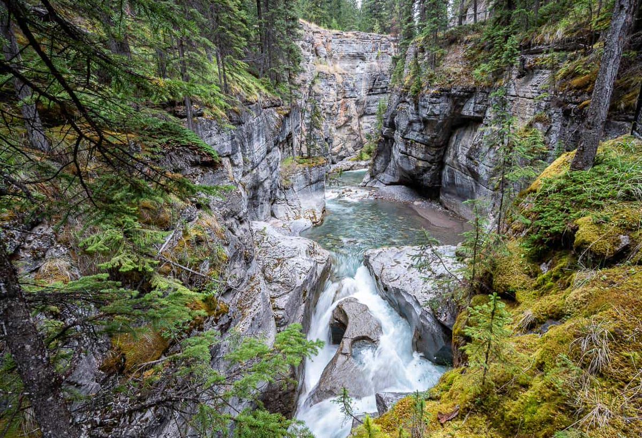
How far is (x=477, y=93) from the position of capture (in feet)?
61.5

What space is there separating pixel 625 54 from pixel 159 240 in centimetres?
1305

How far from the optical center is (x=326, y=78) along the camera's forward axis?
143ft

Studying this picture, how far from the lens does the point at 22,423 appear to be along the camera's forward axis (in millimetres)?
2684

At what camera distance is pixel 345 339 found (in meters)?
10.1

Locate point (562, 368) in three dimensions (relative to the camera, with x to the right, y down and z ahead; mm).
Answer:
(2592, 1605, 2908)

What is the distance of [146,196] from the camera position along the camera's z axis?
2.98 m

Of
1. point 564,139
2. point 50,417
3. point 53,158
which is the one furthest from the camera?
point 564,139

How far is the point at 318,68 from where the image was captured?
42.7 metres

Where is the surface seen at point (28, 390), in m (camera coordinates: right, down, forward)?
(-2.21, 1.29, 2.04)

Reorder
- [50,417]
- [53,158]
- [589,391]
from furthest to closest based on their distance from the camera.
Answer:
[53,158] → [589,391] → [50,417]

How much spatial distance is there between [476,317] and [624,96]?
1032 cm

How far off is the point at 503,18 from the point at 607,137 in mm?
14149

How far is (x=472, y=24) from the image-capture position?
21.6 metres

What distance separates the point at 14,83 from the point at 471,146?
865 inches

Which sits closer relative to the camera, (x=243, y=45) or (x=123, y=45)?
(x=123, y=45)

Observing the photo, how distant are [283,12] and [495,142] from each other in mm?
21892

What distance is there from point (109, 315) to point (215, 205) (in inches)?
207

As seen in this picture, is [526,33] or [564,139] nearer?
[564,139]

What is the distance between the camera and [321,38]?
4309 cm

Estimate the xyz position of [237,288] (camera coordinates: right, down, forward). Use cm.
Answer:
(-215, 179, 695)

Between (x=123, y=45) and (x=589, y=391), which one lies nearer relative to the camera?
(x=589, y=391)

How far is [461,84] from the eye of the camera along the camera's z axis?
765 inches
